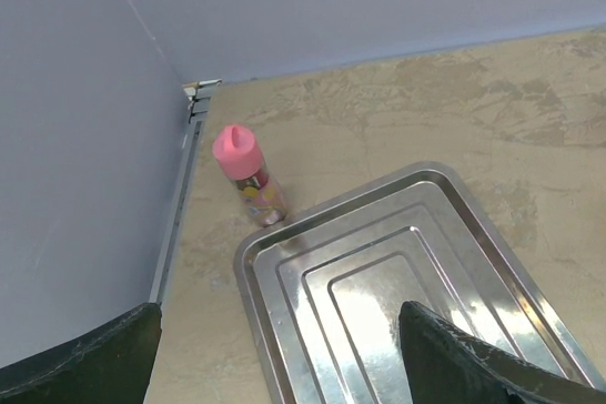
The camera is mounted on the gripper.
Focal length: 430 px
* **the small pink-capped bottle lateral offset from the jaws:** 5.0 cm left
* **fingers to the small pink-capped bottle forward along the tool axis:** 24.0 cm
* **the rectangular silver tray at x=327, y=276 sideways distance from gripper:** 3.5 cm right
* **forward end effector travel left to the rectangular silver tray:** 19.1 cm
